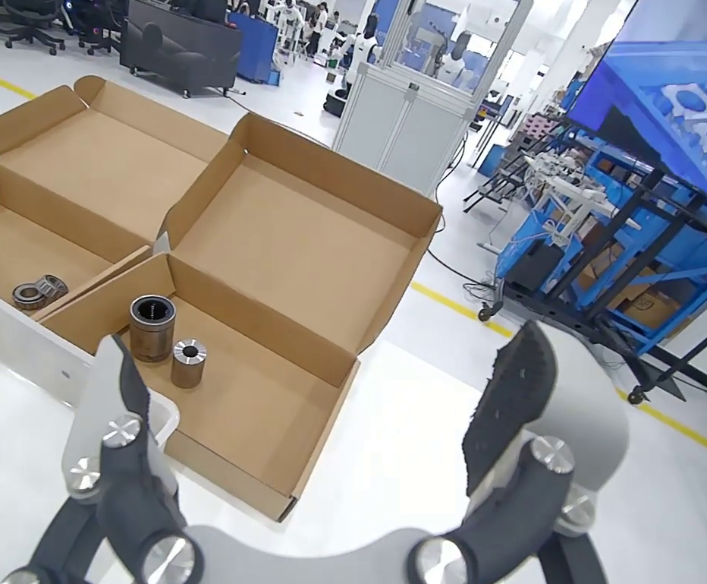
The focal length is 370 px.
(1) Estimate the real-world distance between the surface at x=257, y=319 and the surface at x=298, y=247.
Options: 11.6 centimeters | 26.5 centimeters | 17.6 centimeters
Solution: 11.6 centimeters
(2) Estimate the real-world distance between the surface at x=240, y=249 and the surface at x=152, y=234.
Options: 27.4 centimeters | 19.0 centimeters | 13.2 centimeters | 9.1 centimeters
Solution: 13.2 centimeters
(3) Estimate the real-world distance between the surface at x=623, y=556 and the surface at x=675, y=111.
Options: 125.2 centimeters | 179.8 centimeters | 87.2 centimeters
Solution: 179.8 centimeters
(4) Which one is closer up, the surface at x=240, y=249 or the surface at x=623, y=556?
Options: the surface at x=240, y=249 | the surface at x=623, y=556
Solution: the surface at x=240, y=249
(5) Camera-to-surface at x=295, y=319 range?
Options: 97.0 centimeters | 397.4 centimeters | 196.4 centimeters | 47.9 centimeters
Solution: 47.9 centimeters
(6) Give me the depth of the surface at x=257, y=319.
Options: 101.0 centimeters | 49.4 centimeters
Solution: 49.4 centimeters
(7) between the surface at x=675, y=111 and the surface at x=298, y=247 which is further from camera
Options: the surface at x=675, y=111 | the surface at x=298, y=247
Solution: the surface at x=675, y=111
(8) What depth does the camera see the surface at x=152, y=234 at?
Options: 50.7 centimeters | 96.3 centimeters | 183.2 centimeters
Solution: 50.7 centimeters
